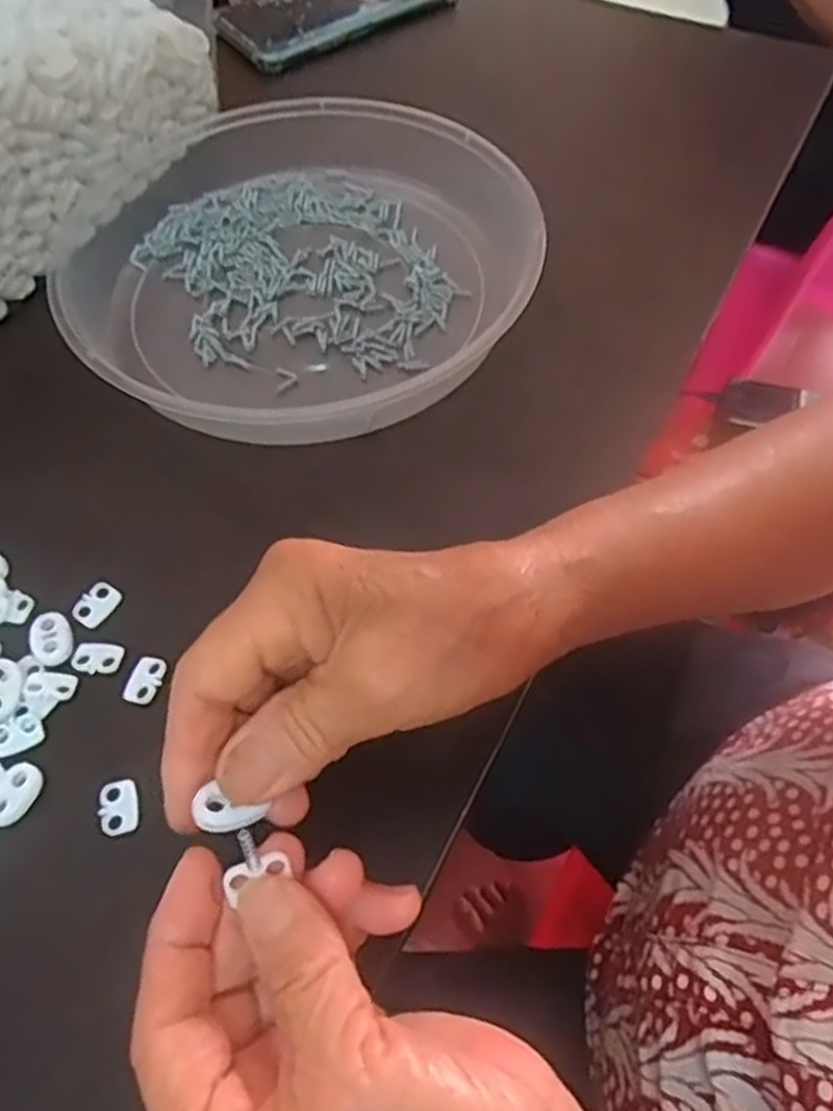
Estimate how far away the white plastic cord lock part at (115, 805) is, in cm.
28.5
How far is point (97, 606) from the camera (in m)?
0.326
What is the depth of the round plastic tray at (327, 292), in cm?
41.5
